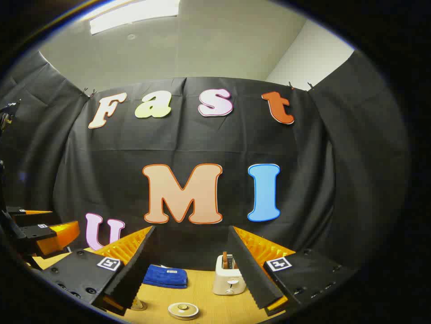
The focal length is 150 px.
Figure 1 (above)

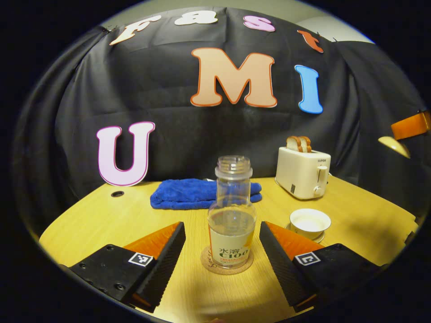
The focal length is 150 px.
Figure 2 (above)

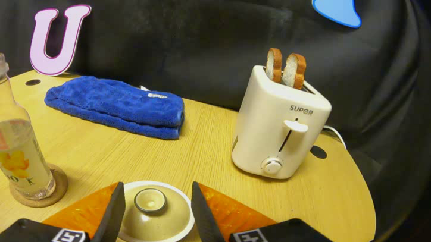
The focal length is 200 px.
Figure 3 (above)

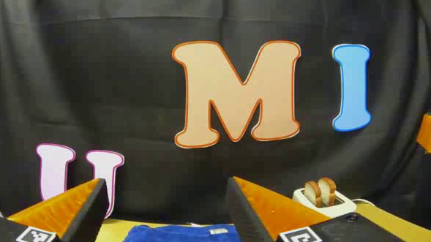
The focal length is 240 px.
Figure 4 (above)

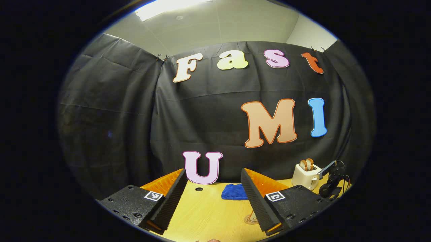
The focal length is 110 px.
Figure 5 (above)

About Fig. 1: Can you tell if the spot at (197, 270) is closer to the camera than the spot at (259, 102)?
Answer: Yes.
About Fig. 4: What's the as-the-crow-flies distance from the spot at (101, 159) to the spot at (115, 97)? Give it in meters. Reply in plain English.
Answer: In the real scene, the spot at (101, 159) and the spot at (115, 97) are separated by 0.205 m, point to point.
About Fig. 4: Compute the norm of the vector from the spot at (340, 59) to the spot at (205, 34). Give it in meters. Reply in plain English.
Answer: The Euclidean distance from the spot at (340, 59) to the spot at (205, 34) measures 0.423 m.
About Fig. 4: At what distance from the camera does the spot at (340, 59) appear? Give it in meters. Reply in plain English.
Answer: From where the picture was taken, the spot at (340, 59) is about 0.626 m away.
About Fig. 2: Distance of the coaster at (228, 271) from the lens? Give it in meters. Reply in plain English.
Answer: The camera sees the coaster at (228, 271) at a depth of 0.146 m.
